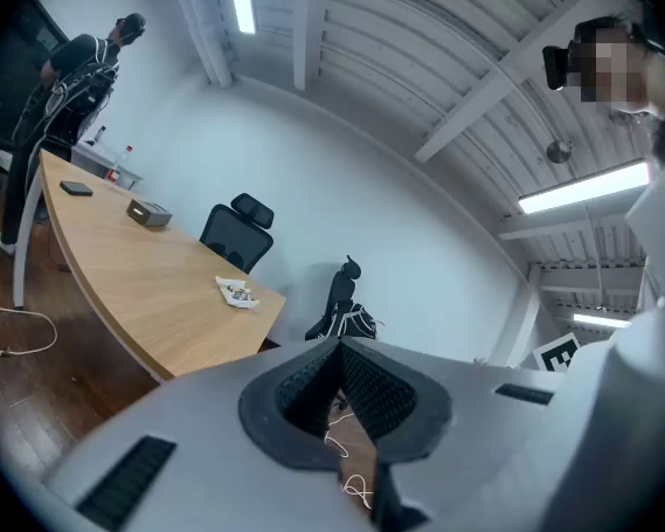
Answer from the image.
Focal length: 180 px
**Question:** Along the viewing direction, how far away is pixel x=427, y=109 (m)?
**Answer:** Looks like 1.32 metres.

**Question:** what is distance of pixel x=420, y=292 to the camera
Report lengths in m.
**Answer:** It's about 1.94 metres away.

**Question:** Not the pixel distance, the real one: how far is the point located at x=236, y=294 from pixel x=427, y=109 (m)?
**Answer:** About 2.33 metres apart.

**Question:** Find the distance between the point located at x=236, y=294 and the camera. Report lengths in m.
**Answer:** That's 0.53 metres.

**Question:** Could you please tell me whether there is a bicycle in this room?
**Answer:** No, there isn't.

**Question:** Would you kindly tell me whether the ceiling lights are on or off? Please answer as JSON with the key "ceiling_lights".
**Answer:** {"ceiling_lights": "on"}

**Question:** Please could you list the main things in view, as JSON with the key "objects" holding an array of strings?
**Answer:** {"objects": ["wooden-topped table", "black office chair", "dark flat object on the table", "small box-shaped object on the table", "white wrapper or tray with small items", "bottle with a red cap", "person in dark clothing", "person with a blurred face", "ceiling lights", "white cables", "black-and-white square marker", "gripper"]}

